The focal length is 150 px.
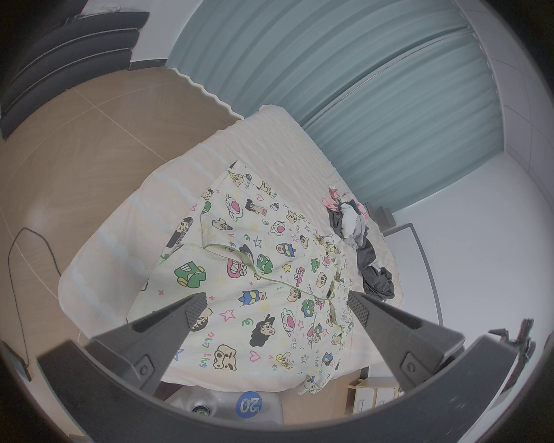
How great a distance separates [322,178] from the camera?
0.87 m

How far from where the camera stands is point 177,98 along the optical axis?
2.843ft

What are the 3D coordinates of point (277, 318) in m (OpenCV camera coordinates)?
(0.001, 0.197, 0.271)

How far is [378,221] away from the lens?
1908 mm

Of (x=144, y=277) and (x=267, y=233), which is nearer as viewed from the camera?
(x=144, y=277)

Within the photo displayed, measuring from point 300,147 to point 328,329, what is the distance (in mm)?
904

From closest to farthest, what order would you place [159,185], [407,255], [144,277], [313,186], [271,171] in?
[144,277]
[159,185]
[271,171]
[313,186]
[407,255]

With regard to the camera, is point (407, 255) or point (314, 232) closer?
point (314, 232)

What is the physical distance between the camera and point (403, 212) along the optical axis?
67.61 inches

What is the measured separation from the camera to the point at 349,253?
71.2cm

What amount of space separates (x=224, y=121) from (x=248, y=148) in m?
1.04

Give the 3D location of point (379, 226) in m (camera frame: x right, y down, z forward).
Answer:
(1.450, 0.071, 1.856)

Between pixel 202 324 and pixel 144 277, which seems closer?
pixel 144 277

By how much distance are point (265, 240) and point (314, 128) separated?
141.7 cm

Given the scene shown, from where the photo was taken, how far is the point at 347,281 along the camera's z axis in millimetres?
504

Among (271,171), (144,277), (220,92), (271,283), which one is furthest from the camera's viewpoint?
(220,92)

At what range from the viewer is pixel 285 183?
534 mm

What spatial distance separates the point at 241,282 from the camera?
25.7 cm

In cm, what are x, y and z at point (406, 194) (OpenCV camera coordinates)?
(173.5, -35.6, 158.9)

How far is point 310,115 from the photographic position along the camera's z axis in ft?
4.02

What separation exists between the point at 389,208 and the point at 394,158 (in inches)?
30.94

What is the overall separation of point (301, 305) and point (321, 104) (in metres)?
1.55

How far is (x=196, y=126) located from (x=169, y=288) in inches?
46.12
